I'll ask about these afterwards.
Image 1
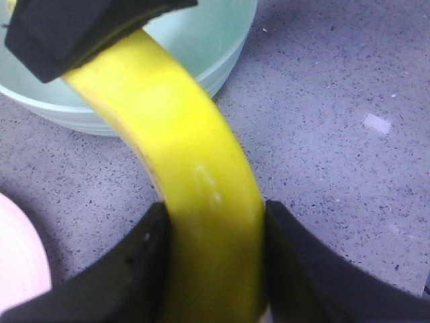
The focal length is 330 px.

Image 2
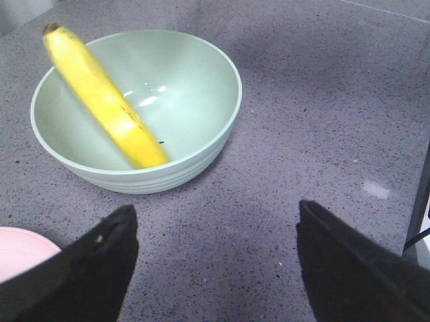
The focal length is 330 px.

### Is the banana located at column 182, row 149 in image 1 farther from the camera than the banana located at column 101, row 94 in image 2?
no

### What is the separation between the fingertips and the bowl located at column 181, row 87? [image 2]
31.3 cm

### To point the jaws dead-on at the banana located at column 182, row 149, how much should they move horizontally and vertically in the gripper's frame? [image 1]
left: 0.9 cm, up: 3.7 cm

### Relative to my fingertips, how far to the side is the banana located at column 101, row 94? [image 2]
left: 10.1 cm

